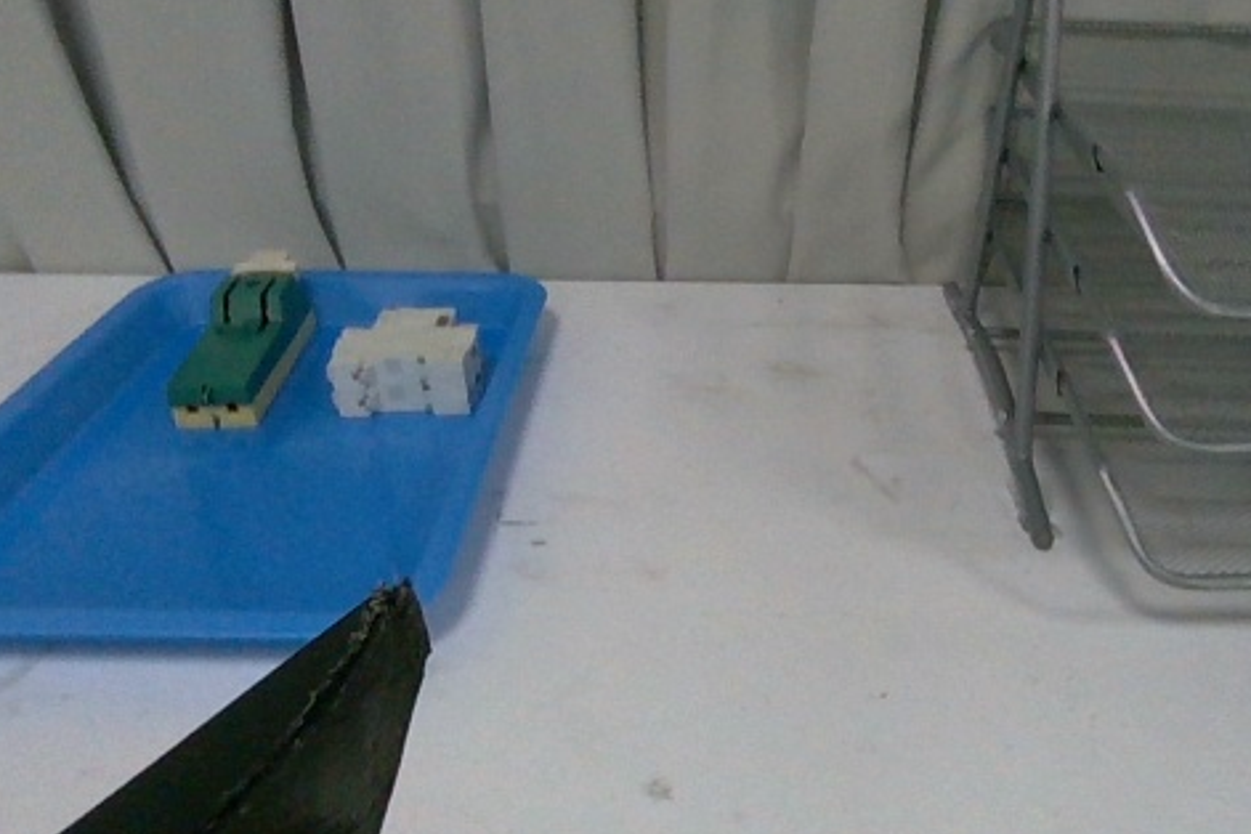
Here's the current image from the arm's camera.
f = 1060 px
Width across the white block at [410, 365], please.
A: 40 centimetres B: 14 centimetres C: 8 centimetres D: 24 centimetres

C

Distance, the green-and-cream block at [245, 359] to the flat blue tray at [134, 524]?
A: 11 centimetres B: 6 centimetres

A

